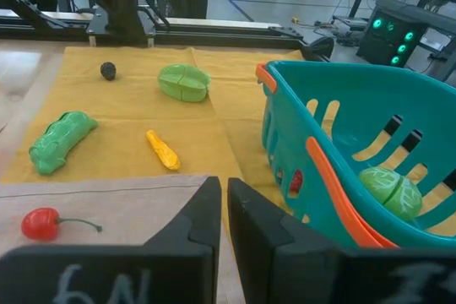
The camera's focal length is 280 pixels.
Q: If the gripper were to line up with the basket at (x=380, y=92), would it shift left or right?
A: right
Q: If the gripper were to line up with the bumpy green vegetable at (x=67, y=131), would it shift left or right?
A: left
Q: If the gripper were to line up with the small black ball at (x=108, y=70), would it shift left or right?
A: left
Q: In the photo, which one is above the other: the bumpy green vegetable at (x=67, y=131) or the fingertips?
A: The bumpy green vegetable at (x=67, y=131) appears above the fingertips in the photo.
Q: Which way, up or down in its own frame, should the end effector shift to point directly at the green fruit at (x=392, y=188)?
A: The gripper should go down.
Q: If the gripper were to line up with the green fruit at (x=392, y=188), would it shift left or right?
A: right
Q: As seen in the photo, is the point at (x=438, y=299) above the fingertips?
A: No.
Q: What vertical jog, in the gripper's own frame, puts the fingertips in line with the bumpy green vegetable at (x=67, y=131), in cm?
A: Move 2.3 cm down.
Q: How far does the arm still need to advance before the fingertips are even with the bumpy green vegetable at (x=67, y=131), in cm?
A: 16.7 cm forward.
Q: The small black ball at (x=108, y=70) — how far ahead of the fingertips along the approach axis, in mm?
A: About 318 mm along the axis.
